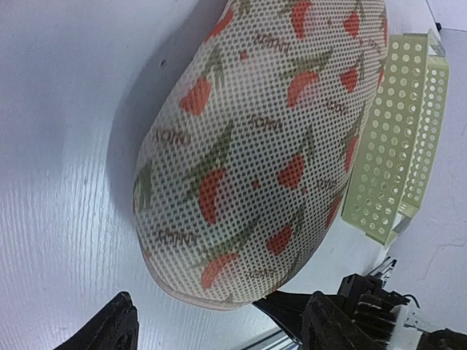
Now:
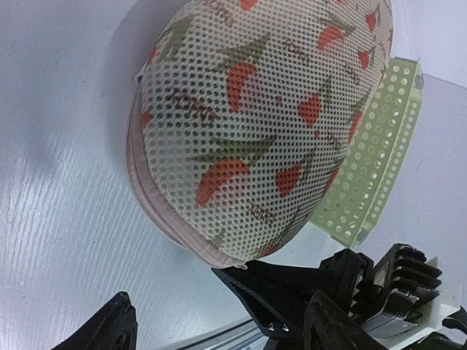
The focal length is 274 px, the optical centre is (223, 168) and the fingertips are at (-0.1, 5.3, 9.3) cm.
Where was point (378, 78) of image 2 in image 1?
[375, 83]
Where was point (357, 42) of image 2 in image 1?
[338, 65]
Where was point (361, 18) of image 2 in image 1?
[337, 32]
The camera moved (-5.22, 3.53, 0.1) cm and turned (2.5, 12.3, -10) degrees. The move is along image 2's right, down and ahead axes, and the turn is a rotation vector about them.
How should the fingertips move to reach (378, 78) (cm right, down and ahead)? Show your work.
Same point in image 1: (375, 83)
Lens distortion: too large to triangulate
Depth ≈ 20.4 cm
Right of the camera ≈ 13.5 cm
Down from the camera ≈ -7.8 cm
From the fingertips = (right, down, depth) - fingertips = (13.5, -7.8, 20.4) - (-0.1, 5.3, 9.3) = (13.6, -13.1, 11.1) cm
If I closed now, would that point be between the fingertips? no
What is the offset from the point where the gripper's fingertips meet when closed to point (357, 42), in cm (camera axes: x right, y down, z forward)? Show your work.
Same point in image 1: (338, 65)
Lens distortion: too large to triangulate
Depth ≈ 17.5 cm
Right of the camera ≈ 10.1 cm
Down from the camera ≈ -9.5 cm
From the fingertips = (right, down, depth) - fingertips = (10.1, -9.5, 17.5) - (-0.1, 5.3, 9.3) = (10.2, -14.8, 8.2) cm
If I closed now, would that point be between the fingertips? no
